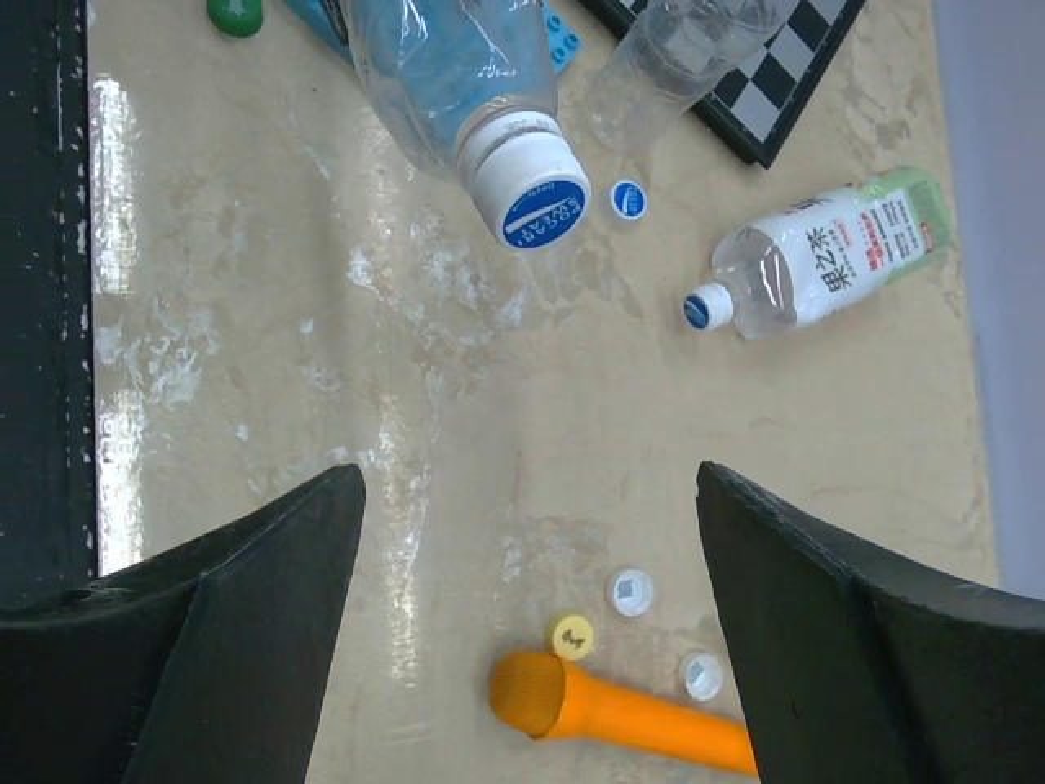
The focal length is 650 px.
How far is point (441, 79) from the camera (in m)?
0.175
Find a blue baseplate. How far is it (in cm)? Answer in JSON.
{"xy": [564, 41], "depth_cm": 43.5}
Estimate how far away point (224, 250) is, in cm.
36.2
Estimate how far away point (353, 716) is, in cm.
36.7
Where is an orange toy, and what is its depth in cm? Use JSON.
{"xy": [542, 694], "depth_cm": 36.6}
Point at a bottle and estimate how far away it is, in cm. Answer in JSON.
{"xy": [795, 265], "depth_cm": 42.9}
